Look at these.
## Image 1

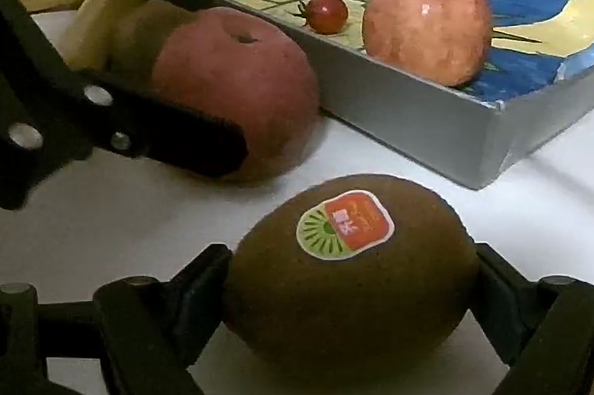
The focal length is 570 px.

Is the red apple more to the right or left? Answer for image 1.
right
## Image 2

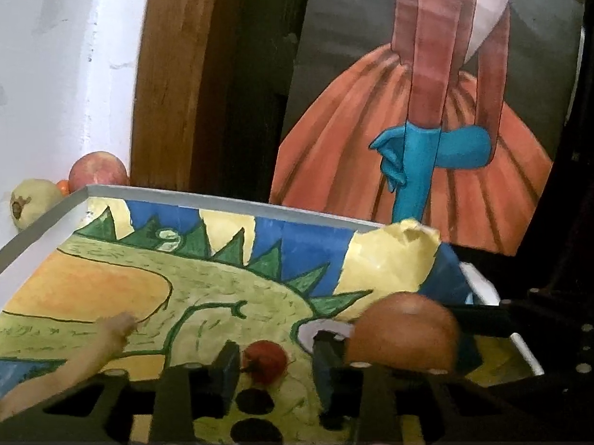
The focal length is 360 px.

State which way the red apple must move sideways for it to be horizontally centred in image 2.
right
